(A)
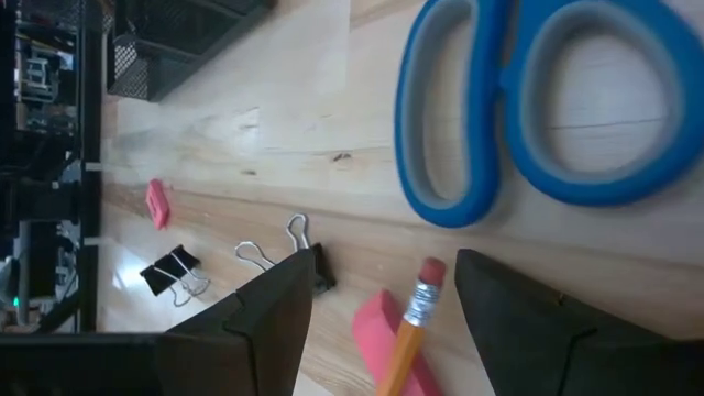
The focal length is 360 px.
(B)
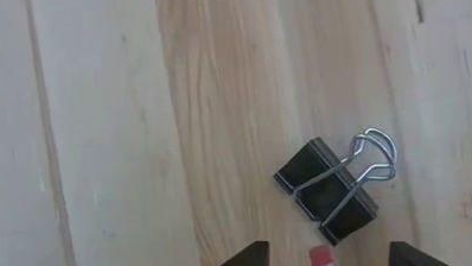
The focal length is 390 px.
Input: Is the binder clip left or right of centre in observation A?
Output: left
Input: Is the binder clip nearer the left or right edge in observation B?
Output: right
